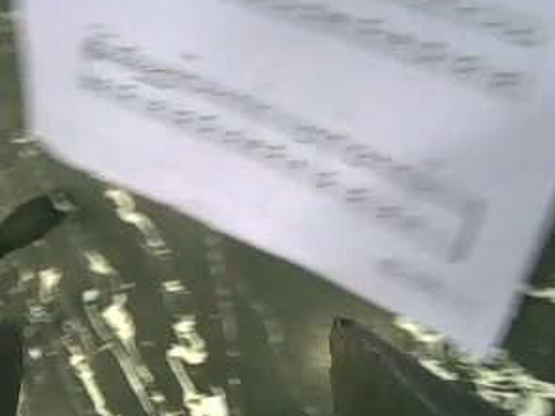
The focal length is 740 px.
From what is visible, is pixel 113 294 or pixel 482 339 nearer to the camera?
pixel 482 339

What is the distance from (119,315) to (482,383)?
0.556 feet

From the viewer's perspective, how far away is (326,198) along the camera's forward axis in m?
0.263

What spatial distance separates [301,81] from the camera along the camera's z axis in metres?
0.254

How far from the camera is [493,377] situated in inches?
9.89

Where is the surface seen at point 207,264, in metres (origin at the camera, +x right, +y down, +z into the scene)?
(-0.029, 0.023, 0.303)

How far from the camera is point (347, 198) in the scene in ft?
0.851

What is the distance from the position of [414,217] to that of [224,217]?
78 millimetres

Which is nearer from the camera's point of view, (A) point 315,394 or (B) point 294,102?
(B) point 294,102

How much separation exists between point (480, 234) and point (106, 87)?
0.159 meters

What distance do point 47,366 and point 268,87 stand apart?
0.220 m

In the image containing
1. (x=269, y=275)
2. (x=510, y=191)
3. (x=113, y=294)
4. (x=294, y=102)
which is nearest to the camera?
(x=510, y=191)

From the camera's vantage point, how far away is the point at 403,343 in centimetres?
26.7

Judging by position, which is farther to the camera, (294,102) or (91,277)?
(91,277)

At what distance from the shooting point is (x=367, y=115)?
246mm

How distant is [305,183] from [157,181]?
7.0 cm

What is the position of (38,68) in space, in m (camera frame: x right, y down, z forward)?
(-0.106, -0.062, 0.320)

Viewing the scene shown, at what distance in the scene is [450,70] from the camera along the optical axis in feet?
0.745

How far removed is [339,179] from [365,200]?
0.011 m

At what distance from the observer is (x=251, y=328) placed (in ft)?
0.993

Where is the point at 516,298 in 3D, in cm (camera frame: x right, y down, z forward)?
(7.3, 2.8, 23.9)

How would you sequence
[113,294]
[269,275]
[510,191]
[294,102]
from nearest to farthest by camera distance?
[510,191] → [294,102] → [269,275] → [113,294]

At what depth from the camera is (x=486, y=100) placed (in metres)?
0.225
